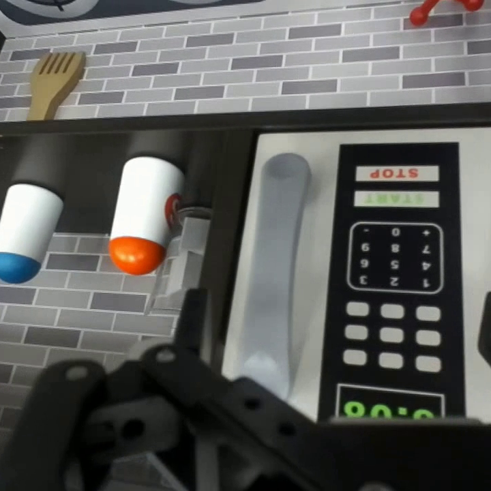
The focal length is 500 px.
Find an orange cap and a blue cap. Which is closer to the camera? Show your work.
Orange cap: pixel (135, 253), depth ≈ 24.3 cm
Blue cap: pixel (13, 266), depth ≈ 29.2 cm
Depths: 24.3 < 29.2
Closer: orange cap
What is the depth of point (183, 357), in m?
0.115
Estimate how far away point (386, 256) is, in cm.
19.3
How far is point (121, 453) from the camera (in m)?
0.115
